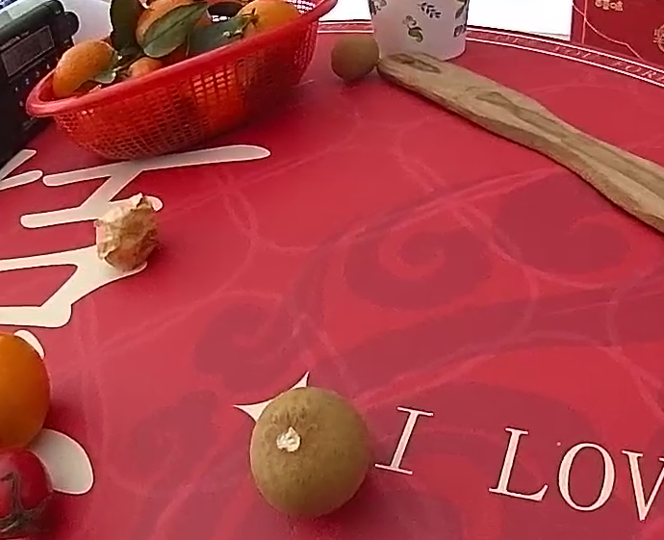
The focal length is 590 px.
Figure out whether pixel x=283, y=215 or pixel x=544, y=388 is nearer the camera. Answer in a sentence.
Checking pixel x=544, y=388 against pixel x=283, y=215, the one with less depth is pixel x=544, y=388.
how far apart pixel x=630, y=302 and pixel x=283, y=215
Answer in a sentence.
The estimated distance from pixel x=283, y=215 to pixel x=630, y=302 is 12.6cm.
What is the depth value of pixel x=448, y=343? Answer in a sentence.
The distance between the camera and pixel x=448, y=343 comes out to 15.6cm.
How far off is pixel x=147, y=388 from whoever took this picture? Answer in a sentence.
In camera coordinates, pixel x=147, y=388 has a depth of 16.7cm.
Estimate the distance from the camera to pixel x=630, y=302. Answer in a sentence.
The estimated depth of pixel x=630, y=302 from the camera is 15.5cm.
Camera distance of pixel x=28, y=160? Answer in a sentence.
The z-distance from the camera to pixel x=28, y=160 is 35.9cm.
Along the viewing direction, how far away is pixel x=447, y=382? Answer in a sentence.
Pixel x=447, y=382 sits 14.5cm from the camera.
